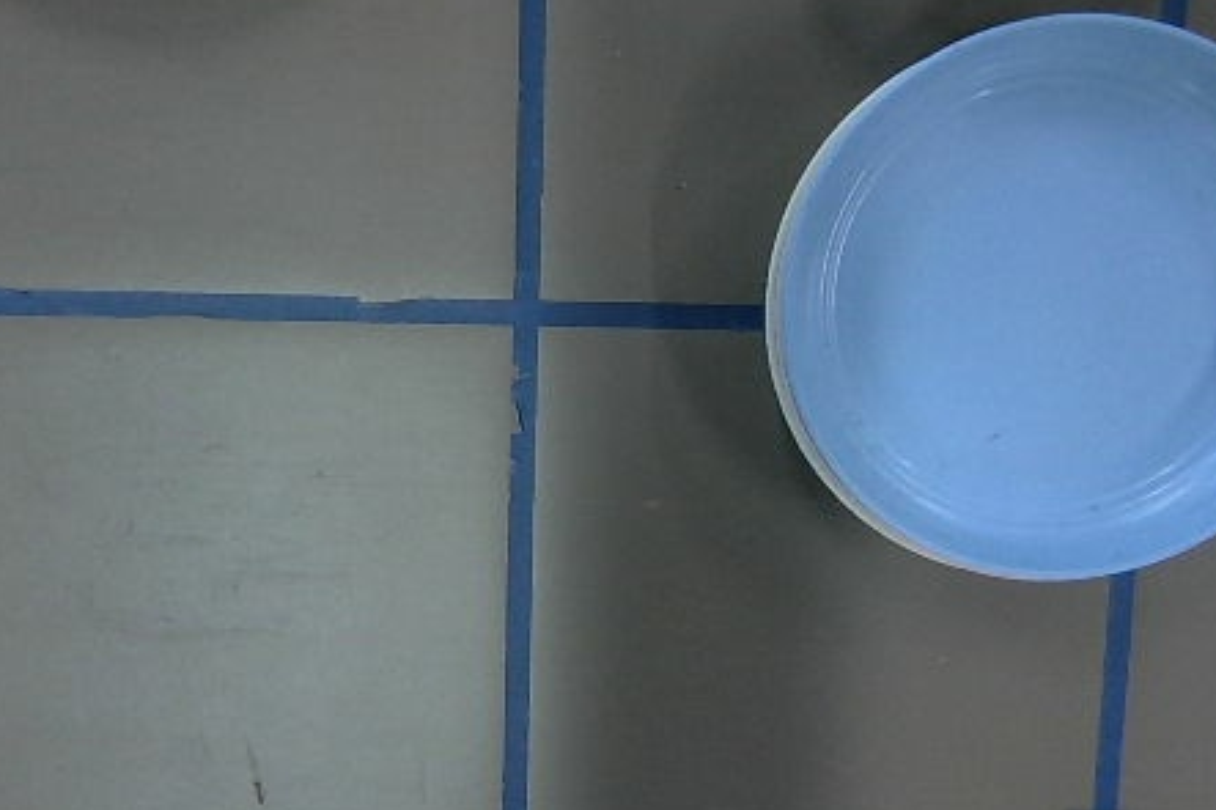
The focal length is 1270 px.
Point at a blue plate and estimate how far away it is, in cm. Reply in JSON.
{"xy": [1063, 278], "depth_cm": 48.9}
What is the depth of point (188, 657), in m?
0.51
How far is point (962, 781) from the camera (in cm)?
52.1
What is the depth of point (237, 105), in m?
0.48
